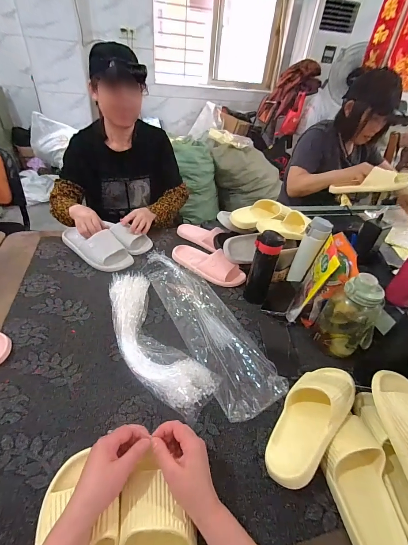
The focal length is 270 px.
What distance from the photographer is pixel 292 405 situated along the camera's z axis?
51.9 centimetres

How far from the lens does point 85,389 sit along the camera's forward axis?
54.5 cm

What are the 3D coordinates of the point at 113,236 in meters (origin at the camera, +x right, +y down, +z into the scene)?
(-0.295, -0.116, 0.877)

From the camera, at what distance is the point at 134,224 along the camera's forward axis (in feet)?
2.972

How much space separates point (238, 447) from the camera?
493 millimetres

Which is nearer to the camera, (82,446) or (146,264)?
(82,446)

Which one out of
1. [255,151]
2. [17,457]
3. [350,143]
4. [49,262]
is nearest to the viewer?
[17,457]

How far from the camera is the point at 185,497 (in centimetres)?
37.4

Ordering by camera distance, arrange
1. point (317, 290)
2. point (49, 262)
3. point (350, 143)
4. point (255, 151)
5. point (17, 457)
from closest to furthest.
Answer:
1. point (17, 457)
2. point (317, 290)
3. point (49, 262)
4. point (350, 143)
5. point (255, 151)

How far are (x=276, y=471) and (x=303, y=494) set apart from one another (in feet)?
0.188

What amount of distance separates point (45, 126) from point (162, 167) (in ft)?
6.319

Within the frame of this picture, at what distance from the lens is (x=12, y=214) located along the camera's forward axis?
7.363ft

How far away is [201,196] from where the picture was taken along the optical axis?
217.7cm

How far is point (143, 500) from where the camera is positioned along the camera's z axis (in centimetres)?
37.3

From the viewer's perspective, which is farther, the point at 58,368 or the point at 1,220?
the point at 1,220

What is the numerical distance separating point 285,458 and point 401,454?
0.618 ft

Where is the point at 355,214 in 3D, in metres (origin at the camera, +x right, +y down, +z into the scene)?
(0.591, -0.225, 1.053)

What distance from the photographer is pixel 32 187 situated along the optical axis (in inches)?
93.22

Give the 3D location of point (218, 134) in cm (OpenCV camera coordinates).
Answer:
(11.8, -113.1, 221.5)

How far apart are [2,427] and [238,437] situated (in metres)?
0.422

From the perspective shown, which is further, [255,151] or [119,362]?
[255,151]

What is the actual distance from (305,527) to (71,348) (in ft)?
1.789

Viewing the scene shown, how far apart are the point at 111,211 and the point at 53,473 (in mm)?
882
